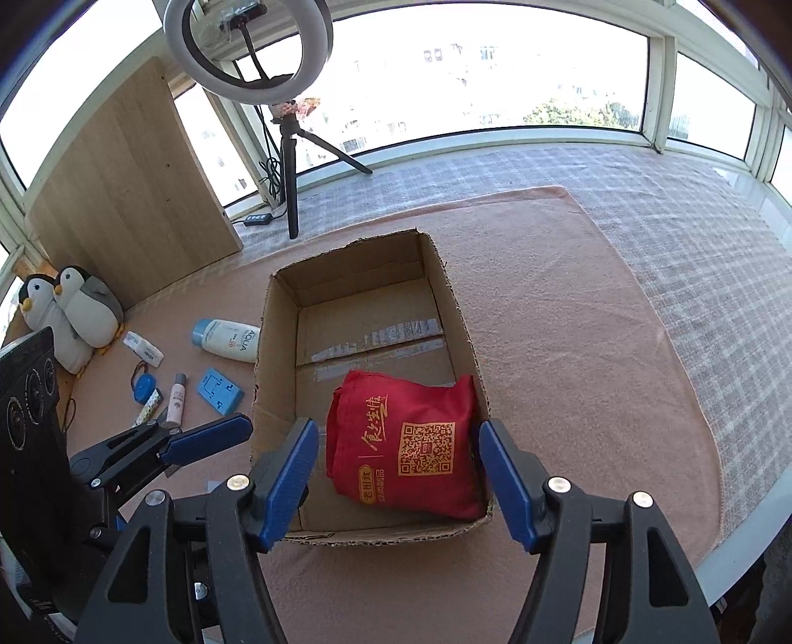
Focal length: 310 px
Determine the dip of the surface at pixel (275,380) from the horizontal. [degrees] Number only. 85
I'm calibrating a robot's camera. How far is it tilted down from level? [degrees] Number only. 53
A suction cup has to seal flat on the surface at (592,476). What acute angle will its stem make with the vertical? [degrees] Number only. 0
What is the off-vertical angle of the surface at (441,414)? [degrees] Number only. 68
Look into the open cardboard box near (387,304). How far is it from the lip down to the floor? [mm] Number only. 57
